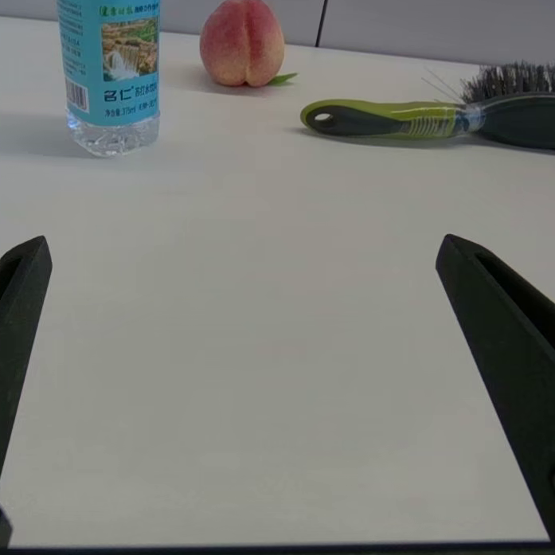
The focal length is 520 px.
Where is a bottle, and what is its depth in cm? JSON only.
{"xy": [107, 10], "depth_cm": 29.5}
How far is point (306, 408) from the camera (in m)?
0.21
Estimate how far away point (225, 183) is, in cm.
34.4
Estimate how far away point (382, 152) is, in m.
0.40
